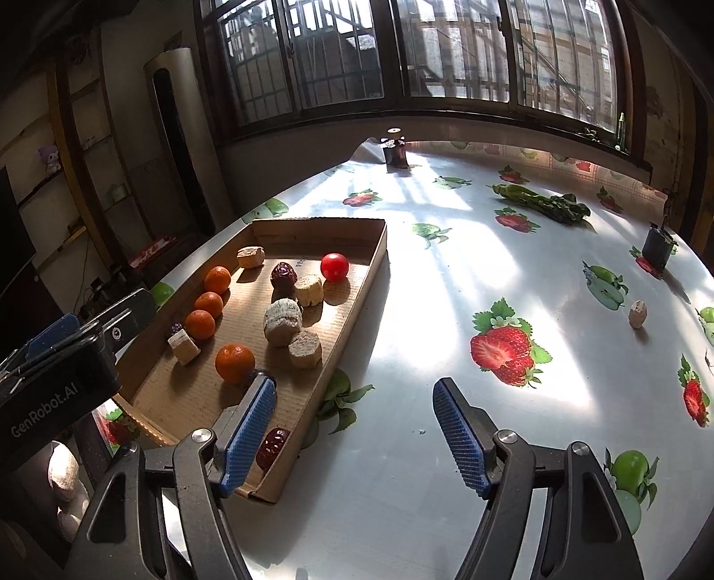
* **the surface at x=532, y=352 depth from viewpoint:** 190 millimeters.
* **the surface at x=197, y=486 distance to camera:** 51 millimeters.
* **viewer distance to the surface at x=178, y=176:** 1462 millimeters.
